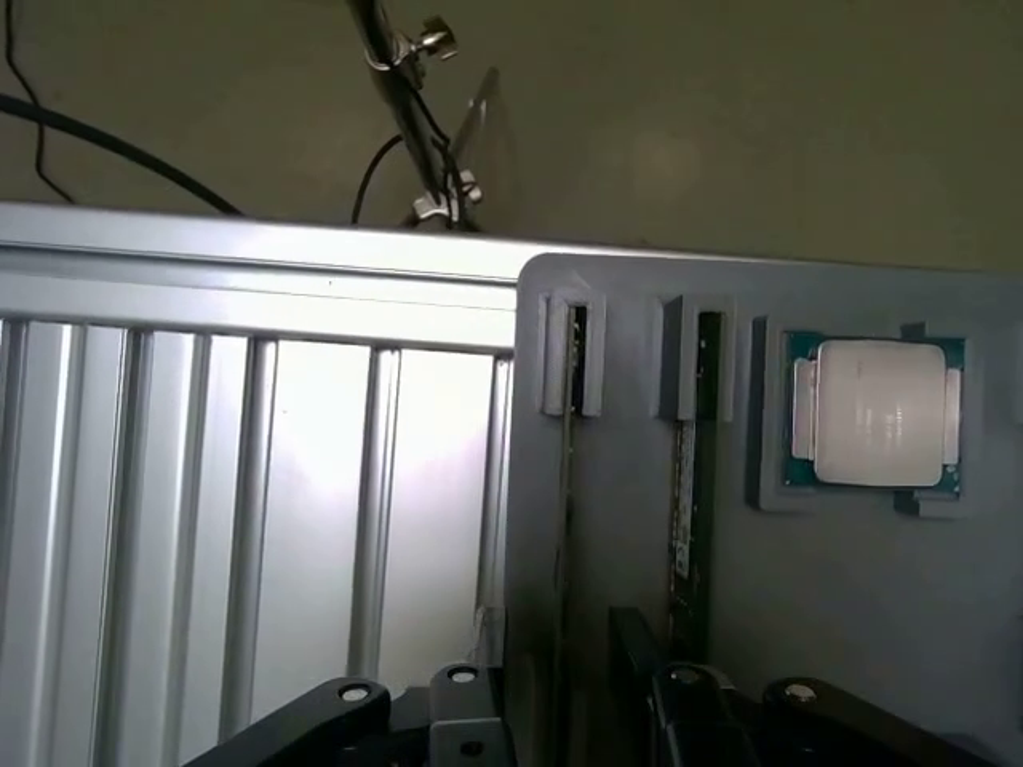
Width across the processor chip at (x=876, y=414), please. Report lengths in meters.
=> Probably around 0.051 meters.
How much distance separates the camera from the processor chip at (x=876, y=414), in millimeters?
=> The processor chip at (x=876, y=414) sits about 182 millimeters away.
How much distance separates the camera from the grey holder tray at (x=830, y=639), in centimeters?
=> Estimated at 19.3 centimeters.
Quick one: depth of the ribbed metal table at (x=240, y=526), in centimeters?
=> Roughly 20.0 centimeters.
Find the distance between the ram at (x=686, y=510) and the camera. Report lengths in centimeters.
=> 18.5 centimeters.
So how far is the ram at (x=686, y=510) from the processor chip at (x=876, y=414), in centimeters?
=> About 6.2 centimeters, straight-line.
